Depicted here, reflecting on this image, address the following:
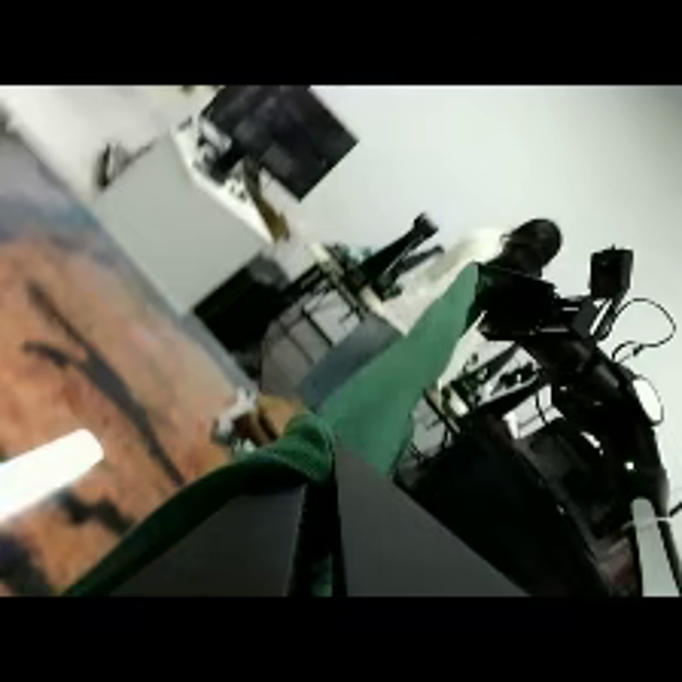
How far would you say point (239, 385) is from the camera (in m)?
1.26

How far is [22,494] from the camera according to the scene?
2.219 feet

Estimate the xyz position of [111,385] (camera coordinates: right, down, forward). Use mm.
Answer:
(-263, 42, 932)

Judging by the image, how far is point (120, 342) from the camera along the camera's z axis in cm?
103.1

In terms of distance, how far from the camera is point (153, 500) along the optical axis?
0.84 m

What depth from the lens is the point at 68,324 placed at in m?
0.95

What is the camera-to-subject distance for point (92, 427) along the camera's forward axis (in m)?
0.84

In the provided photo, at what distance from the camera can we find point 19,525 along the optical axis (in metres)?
0.65

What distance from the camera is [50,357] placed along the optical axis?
2.841ft

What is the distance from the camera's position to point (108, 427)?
0.86 meters

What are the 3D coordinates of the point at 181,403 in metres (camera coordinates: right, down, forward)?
(-0.197, 0.073, 1.053)
